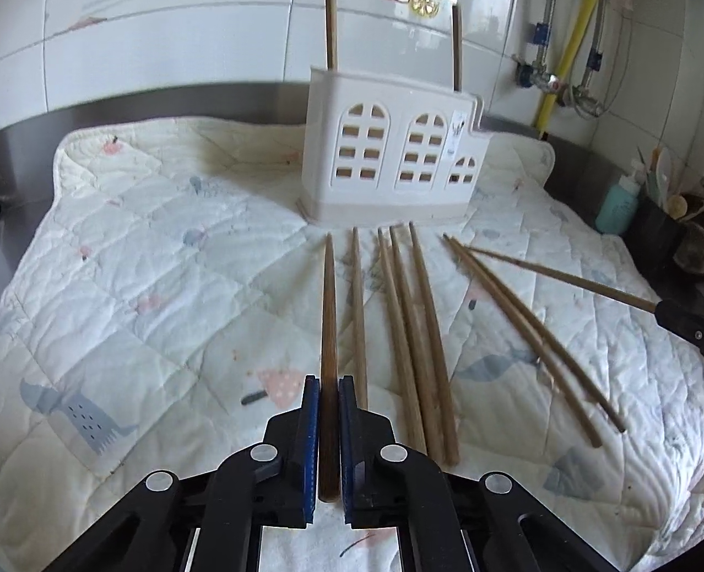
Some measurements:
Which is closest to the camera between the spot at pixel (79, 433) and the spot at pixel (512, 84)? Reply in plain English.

The nearer one is the spot at pixel (79, 433).

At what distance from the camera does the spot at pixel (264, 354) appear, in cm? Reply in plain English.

About 18.9 cm.

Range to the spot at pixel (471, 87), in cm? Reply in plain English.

Estimated at 44.4 cm.

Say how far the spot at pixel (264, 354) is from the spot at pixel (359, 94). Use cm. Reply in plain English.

Straight line: 20.9 cm.

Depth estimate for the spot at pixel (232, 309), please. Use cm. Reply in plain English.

Roughly 21.2 cm from the viewpoint.

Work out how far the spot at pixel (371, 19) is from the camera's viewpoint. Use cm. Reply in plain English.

Somewhere near 34.3 cm.

